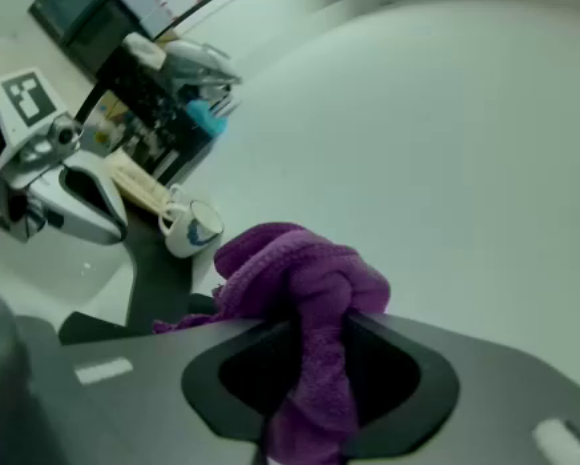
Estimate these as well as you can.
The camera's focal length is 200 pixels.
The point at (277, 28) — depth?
129.9 cm
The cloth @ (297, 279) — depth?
9.8 cm
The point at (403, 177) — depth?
20.8 cm
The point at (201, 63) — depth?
79.2 cm
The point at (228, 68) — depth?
87.2 cm
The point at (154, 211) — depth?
36.7 cm
